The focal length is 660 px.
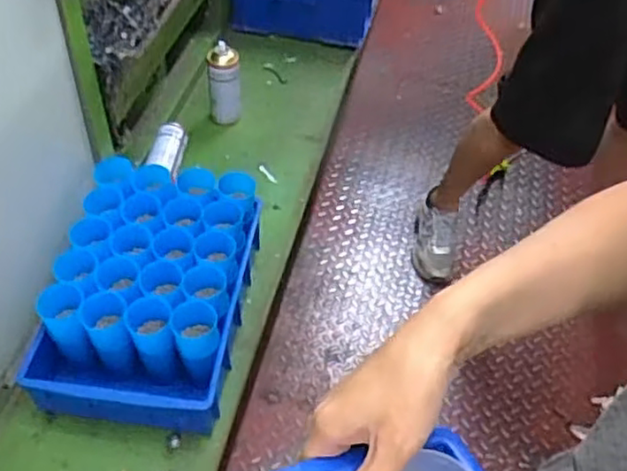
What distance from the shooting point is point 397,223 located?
5.670 ft

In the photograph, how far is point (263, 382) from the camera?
141.9 centimetres

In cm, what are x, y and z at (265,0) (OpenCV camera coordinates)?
(-10.5, -51.7, 146.2)

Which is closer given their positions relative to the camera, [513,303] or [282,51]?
[513,303]

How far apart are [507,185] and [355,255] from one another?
1.559ft

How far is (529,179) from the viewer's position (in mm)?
1806

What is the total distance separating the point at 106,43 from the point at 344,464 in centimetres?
83.0

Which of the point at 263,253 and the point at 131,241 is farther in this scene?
the point at 263,253

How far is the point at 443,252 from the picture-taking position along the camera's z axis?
1.61 metres

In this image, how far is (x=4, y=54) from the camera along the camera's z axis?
2.842 ft

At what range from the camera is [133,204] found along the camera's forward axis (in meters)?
1.01

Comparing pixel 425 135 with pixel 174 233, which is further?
pixel 425 135

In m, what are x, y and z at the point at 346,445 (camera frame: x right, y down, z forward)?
(0.019, 0.120, 0.380)

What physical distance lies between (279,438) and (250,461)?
7.3cm

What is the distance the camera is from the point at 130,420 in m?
0.94

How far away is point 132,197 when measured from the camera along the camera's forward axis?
1018 mm

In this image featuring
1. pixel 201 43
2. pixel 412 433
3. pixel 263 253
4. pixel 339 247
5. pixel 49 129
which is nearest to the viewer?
pixel 412 433

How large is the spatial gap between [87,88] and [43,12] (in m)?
0.16

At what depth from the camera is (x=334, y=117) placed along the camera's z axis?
1.43 metres

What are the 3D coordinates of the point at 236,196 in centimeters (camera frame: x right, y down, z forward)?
(-12.2, -6.2, 105.5)

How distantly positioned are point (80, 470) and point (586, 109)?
1036 mm

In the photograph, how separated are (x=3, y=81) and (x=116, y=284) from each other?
1.035 feet

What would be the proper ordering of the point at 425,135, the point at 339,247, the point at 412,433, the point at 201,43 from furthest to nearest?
the point at 425,135
the point at 339,247
the point at 201,43
the point at 412,433
